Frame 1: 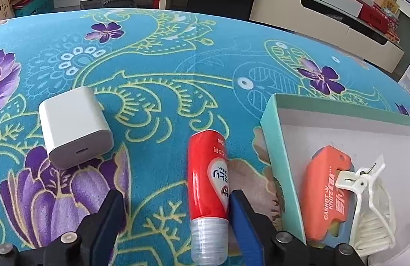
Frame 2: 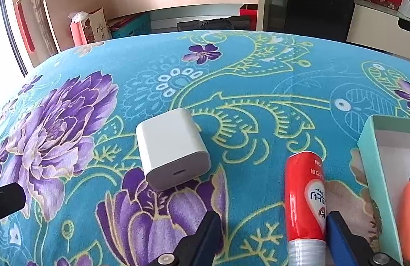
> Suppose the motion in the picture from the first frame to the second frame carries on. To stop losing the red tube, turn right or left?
right
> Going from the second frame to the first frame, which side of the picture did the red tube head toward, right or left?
left
